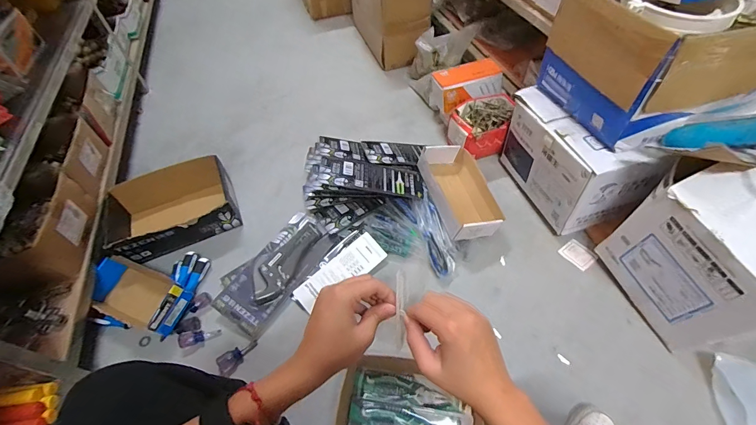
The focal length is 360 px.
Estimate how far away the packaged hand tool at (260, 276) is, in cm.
84.9
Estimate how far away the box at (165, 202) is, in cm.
95.7
